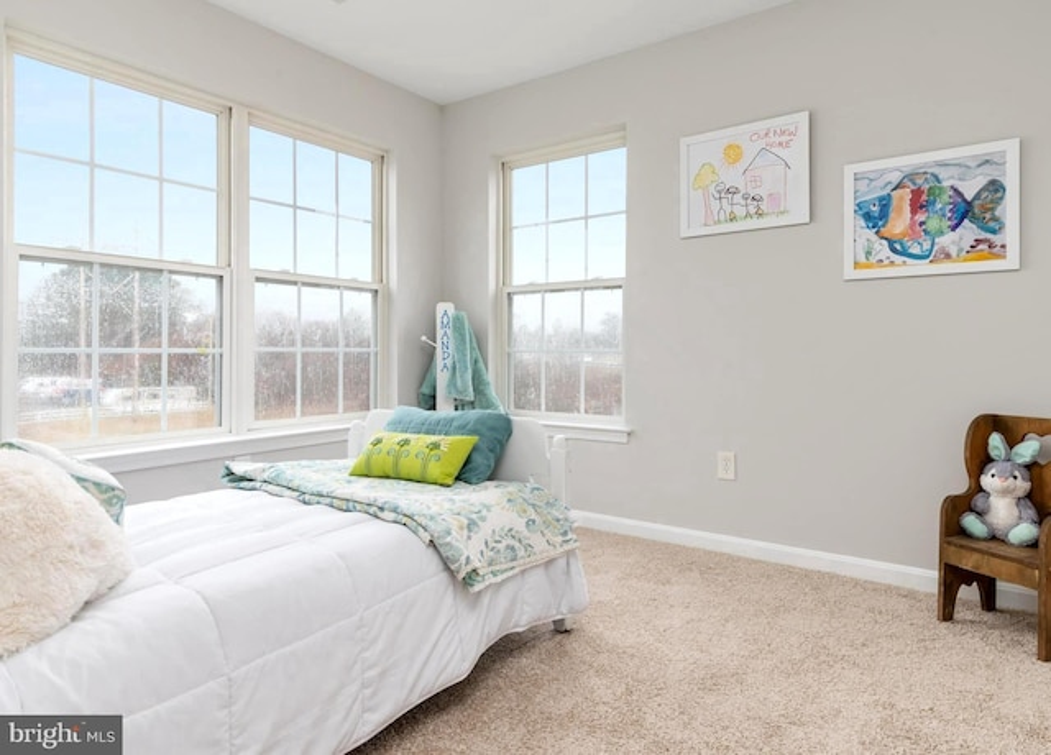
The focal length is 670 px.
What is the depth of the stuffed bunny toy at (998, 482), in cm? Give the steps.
Endpoints: (1000, 433), (1000, 540)
Actual size ≈ 37.7 cm
Size in pixels = 540 - 433 = 107 px
Depth = focal length · actual size / size in pixels = 670 · 37.7 / 107 = 236.1 cm
